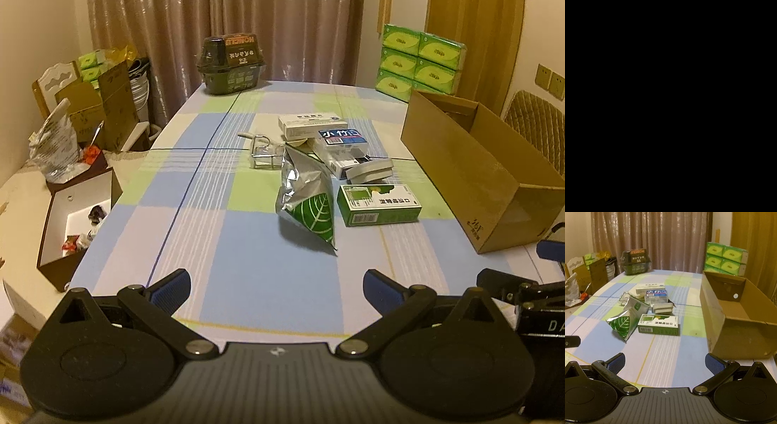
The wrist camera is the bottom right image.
- Estimate the distance that separates the cardboard container at (739, 324) and the green carton at (659, 324). Roughly is fine.
- 21 cm
- Need the farther of the dark lidded container at (635, 261) and the foil pouch at (624, 324) from the camera.
- the dark lidded container
- From the camera, how far is the table at (665, 358)? Roughly is fine.
- 29 cm
